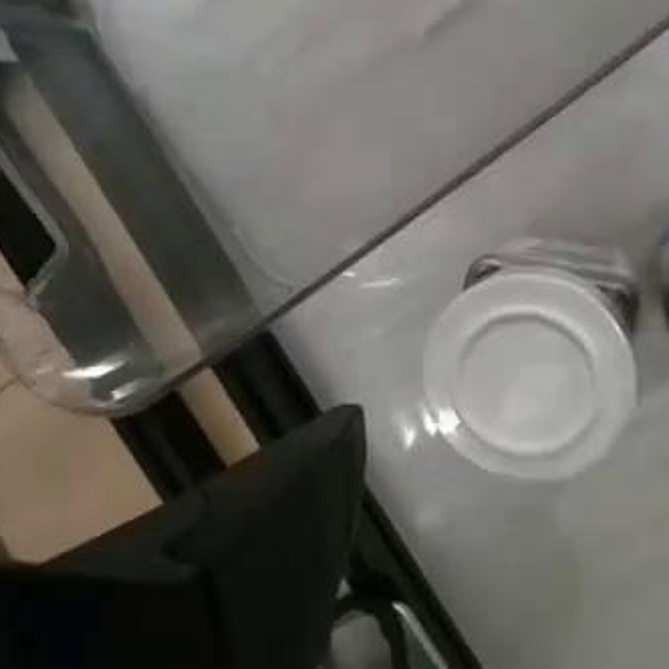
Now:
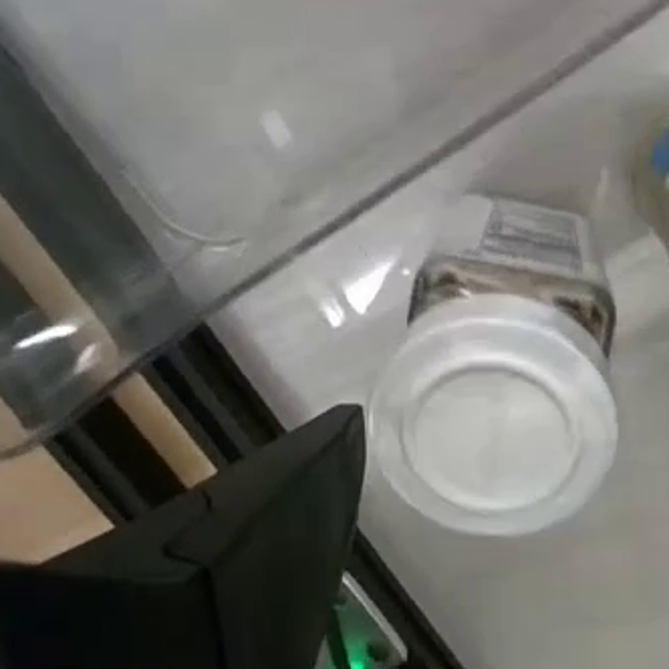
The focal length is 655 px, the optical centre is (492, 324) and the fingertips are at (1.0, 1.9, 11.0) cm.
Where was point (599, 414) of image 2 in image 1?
[622, 370]
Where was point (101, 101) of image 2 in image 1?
[226, 176]
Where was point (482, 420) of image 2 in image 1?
[518, 363]
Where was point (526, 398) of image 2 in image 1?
[558, 346]
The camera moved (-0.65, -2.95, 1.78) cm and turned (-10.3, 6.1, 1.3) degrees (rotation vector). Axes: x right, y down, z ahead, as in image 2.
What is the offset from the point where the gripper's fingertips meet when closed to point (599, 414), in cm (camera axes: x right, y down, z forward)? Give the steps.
Match in image 1: (622, 370)
Lens distortion: small
Without the rotation = (622, 370) rotated by (10.3, -6.1, -1.3) degrees = (551, 250)
Parallax in y = 250 - 414 = -164 px
Pixels from centre = 250 - 324 = -74 px
Depth = (focal length * move down - pixels from centre * move ahead) / parallax = (655 * (-2.95) - (-74) * 1.78) / (-164) = (-1932.25 - (-131.72)) / (-164) = -1800.53 / (-164) = 11.0 cm
Right of the camera = (x - centre x) * depth / focal length = (599 - 492) * 11.0 / 655 = 1.8 cm
Down from the camera = (y - centre y) * depth / focal length = (414 - 324) * 11.0 / 655 = 1.5 cm
Offset = (right, down, depth) - fingertips = (1.8, 1.5, 11.0) - (1.0, 1.9, 11.0) = (0.8, -0.4, 0.0) cm
Is that point where the fingertips would close? yes
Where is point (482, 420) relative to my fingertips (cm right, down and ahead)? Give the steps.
Match in image 1: (518, 363)
Lens distortion: small
Without the rotation = (518, 363) rotated by (10.3, -6.1, -1.3) degrees = (447, 245)
Parallax in y = 245 - 420 = -175 px
Pixels from centre = 245 - 324 = -79 px
Depth = (focal length * move down - pixels from centre * move ahead) / parallax = (655 * (-2.95) - (-79) * 1.78) / (-175) = (-1932.25 - (-140.62)) / (-175) = -1791.63 / (-175) = 10.2 cm
Right of the camera = (x - centre x) * depth / focal length = (482 - 492) * 10.2 / 655 = -0.2 cm
Down from the camera = (y - centre y) * depth / focal length = (420 - 324) * 10.2 / 655 = 1.5 cm
Offset = (right, down, depth) - fingertips = (-0.2, 1.5, 10.2) - (1.0, 1.9, 11.0) = (-1.2, -0.4, -0.8) cm
Is that point where the fingertips would close? yes
